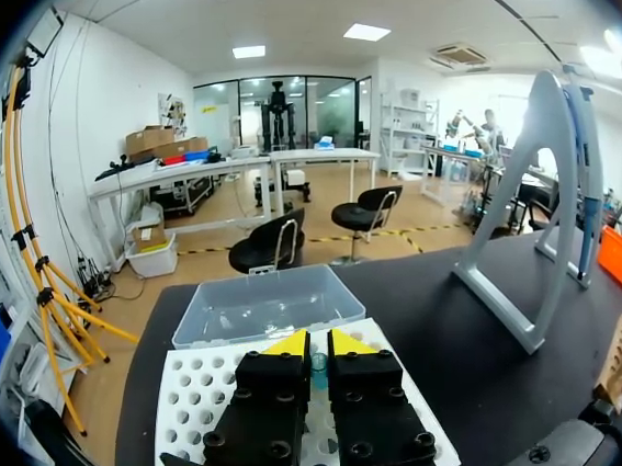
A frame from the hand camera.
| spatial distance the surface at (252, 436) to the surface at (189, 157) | 6.1 feet. |
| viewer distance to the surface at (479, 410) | 0.3 feet. |
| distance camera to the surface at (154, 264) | 4.8 feet. |
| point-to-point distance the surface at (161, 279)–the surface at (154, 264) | 0.4 feet. |
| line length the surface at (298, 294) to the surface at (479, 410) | 0.7 feet. |
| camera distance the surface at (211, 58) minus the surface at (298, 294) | 10.1 feet. |
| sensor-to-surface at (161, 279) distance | 4.9 feet. |
